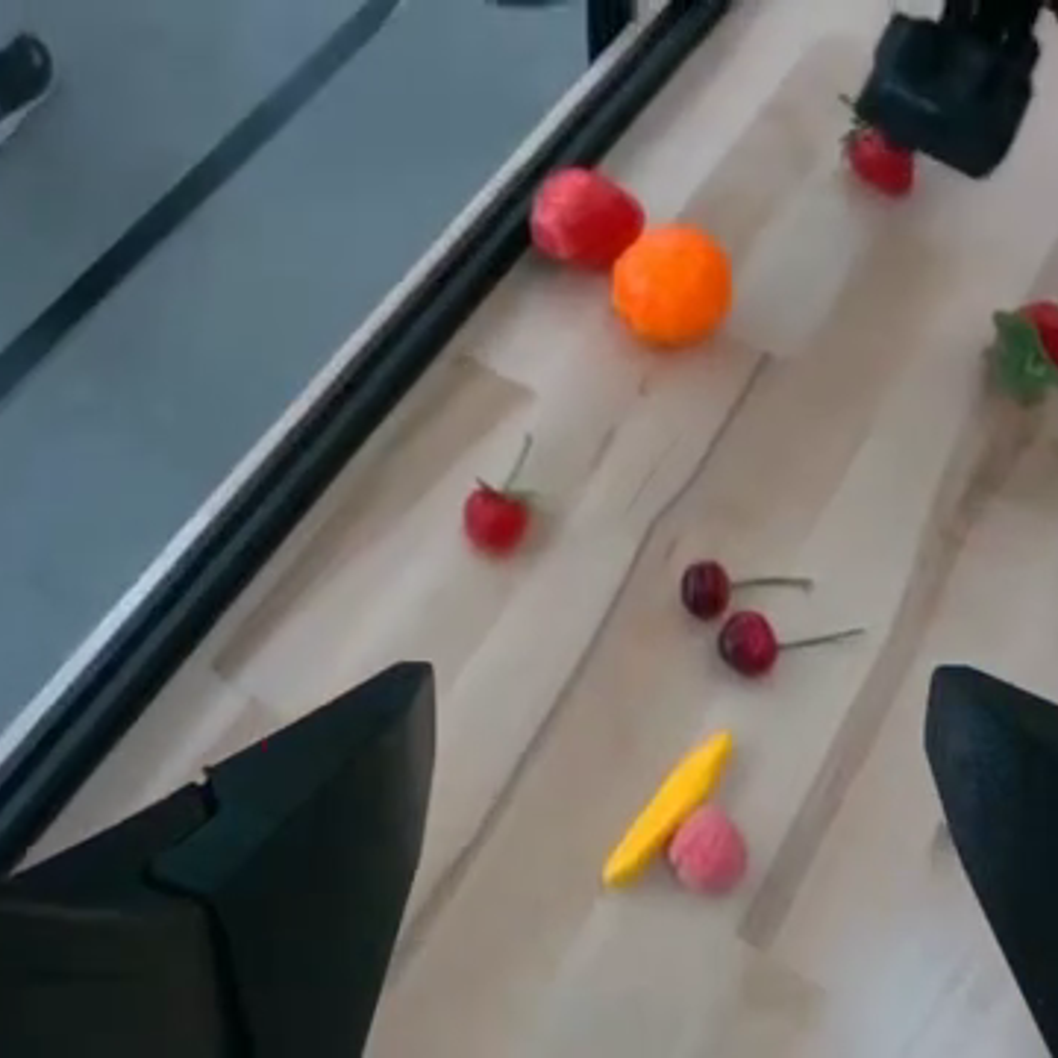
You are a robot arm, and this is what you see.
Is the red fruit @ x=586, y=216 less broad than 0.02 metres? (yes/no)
no
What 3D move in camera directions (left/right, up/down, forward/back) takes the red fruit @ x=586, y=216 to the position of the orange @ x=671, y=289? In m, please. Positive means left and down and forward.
-0.036, 0.037, -0.018
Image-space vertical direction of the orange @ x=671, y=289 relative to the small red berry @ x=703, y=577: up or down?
up
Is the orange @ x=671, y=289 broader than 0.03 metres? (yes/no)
yes
